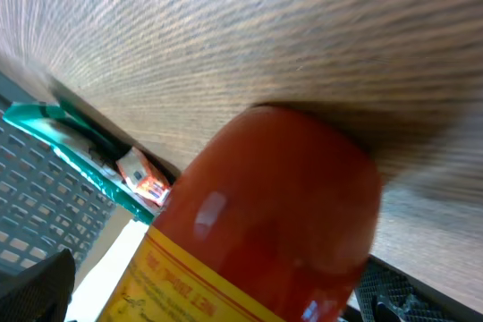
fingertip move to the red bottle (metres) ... 0.01 right, 0.03 up and 0.01 back
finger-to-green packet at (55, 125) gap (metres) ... 0.26
